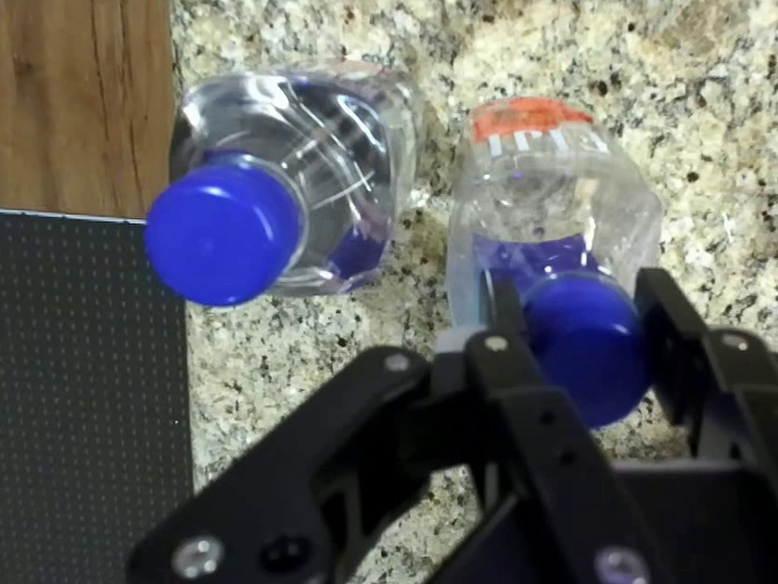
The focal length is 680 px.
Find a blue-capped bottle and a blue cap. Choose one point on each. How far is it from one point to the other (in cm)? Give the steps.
Blue-capped bottle: pixel (278, 206), depth ~ 15.0 cm
Blue cap: pixel (224, 215), depth ~ 14.2 cm
Difference in the image plane ~ 0.9 cm
Depth difference = 15.0 - 14.2 = 0.8 cm
Straight-line distance = sqrt(difference in the image plane**2 + depth difference**2) = sqrt(0.9**2 + 0.8**2) = 1.2 cm
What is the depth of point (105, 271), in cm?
127.2
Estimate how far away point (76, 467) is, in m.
1.41
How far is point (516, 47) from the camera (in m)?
0.30
